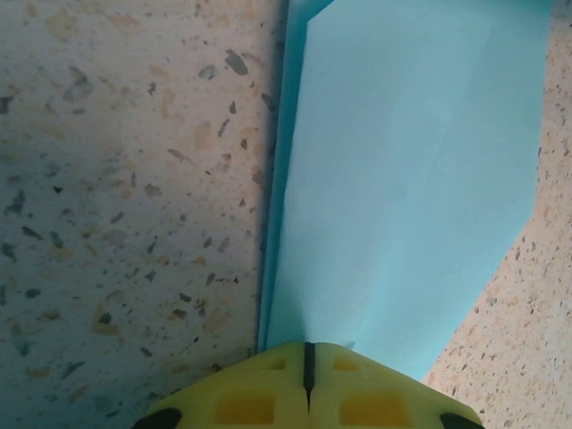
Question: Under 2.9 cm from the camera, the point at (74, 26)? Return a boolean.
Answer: False

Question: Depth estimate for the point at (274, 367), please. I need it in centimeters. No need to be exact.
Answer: Approximately 8 cm.

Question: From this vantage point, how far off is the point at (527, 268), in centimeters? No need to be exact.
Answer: Approximately 14 cm.

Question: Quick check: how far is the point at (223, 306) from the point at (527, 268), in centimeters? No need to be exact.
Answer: Approximately 11 cm.

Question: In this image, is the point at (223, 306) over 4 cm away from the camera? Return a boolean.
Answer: True

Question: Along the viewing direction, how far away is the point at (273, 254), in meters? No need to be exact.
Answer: Approximately 0.09 m.

